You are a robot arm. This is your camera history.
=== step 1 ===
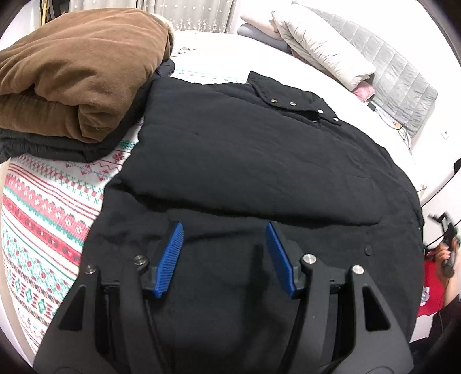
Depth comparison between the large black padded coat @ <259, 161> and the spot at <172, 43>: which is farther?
the spot at <172, 43>

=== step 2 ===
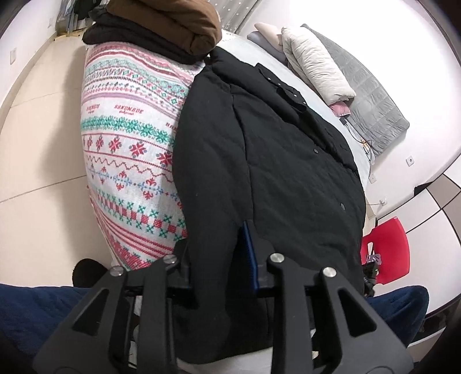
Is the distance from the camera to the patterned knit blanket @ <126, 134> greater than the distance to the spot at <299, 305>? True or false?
true

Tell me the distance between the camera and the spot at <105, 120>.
approximately 15 cm

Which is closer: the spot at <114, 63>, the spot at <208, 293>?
the spot at <208, 293>

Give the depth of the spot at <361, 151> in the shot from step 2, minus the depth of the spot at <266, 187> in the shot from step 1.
86 cm

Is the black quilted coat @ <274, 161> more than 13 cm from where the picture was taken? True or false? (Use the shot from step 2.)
true

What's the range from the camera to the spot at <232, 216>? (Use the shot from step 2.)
approximately 13 cm

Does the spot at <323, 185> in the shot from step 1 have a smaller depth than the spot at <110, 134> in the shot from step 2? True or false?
false

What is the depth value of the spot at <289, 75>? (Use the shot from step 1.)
approximately 59 cm

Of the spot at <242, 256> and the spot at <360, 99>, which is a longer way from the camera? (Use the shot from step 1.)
the spot at <360, 99>

